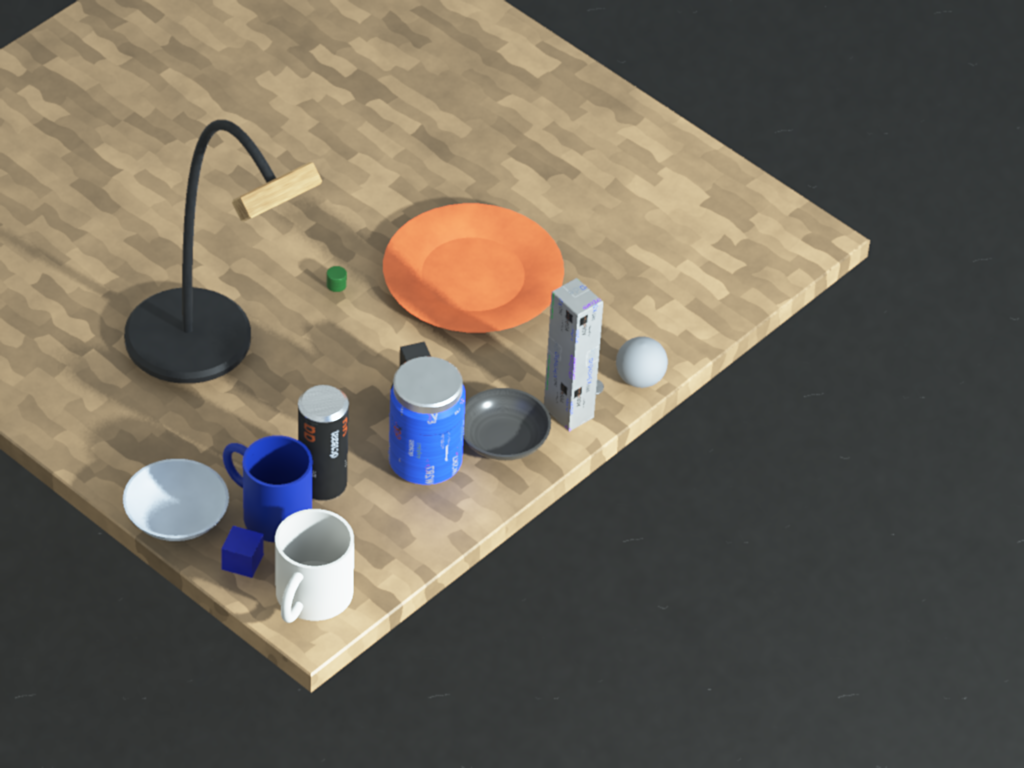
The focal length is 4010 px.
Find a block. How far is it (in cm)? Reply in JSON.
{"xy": [242, 551], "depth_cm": 421.0}
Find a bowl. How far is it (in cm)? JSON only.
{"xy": [176, 499], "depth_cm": 429.5}
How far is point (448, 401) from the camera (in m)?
4.242
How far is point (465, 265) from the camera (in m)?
4.553
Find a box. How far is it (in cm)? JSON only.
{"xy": [573, 354], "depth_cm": 430.2}
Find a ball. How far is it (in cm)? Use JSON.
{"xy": [641, 362], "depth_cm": 439.9}
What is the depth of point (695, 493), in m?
5.293
